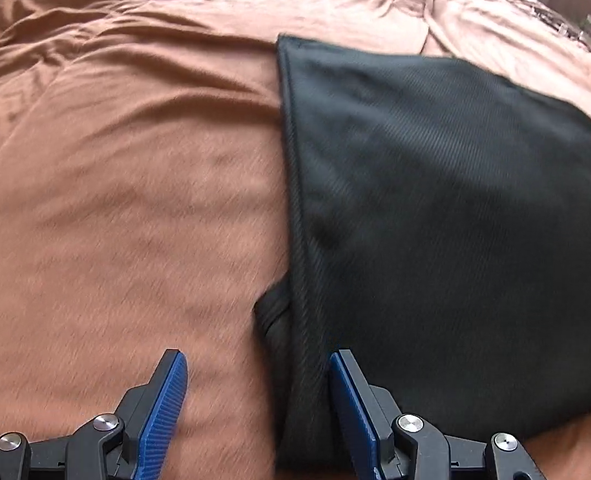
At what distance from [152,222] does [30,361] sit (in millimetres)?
85

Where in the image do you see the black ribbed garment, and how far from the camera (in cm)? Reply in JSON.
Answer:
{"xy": [462, 227], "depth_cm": 15.2}

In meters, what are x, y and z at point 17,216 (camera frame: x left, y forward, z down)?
(0.151, 0.140, -0.016)

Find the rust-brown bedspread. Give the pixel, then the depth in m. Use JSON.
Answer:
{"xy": [75, 193], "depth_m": 0.150}

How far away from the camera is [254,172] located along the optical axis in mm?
166

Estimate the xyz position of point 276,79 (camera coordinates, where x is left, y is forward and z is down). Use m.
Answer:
(0.011, 0.217, -0.112)

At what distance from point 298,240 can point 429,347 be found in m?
0.068

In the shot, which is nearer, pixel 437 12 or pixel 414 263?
pixel 414 263

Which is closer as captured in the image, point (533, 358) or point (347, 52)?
point (533, 358)

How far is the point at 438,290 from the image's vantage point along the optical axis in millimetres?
133

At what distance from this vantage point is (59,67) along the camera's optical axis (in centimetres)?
23.1

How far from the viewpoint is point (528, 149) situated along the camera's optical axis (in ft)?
0.662

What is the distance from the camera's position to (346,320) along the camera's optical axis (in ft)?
0.405

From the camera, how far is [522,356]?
0.390 ft

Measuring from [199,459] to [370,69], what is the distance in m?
0.253

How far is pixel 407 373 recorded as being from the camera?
0.381ft

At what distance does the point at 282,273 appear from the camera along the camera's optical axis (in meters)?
0.138

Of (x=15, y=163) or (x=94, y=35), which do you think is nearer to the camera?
(x=15, y=163)
